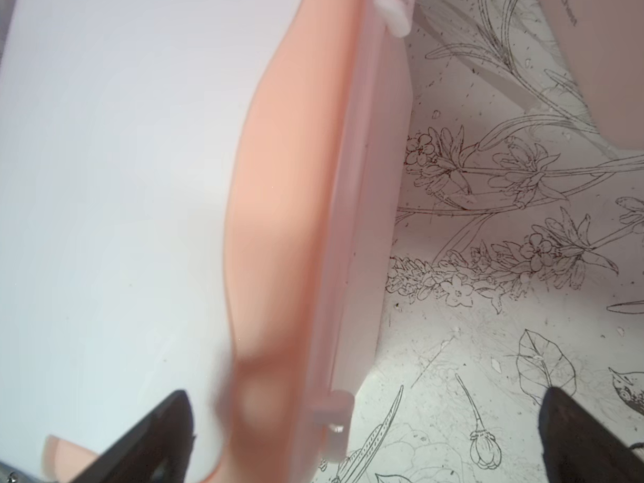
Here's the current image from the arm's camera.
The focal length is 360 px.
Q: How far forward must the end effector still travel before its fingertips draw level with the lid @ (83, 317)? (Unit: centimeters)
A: 2.9
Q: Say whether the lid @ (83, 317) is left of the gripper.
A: Yep.
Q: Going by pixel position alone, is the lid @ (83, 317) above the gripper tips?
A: Yep.
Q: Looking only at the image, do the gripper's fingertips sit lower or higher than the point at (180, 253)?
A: Lower.
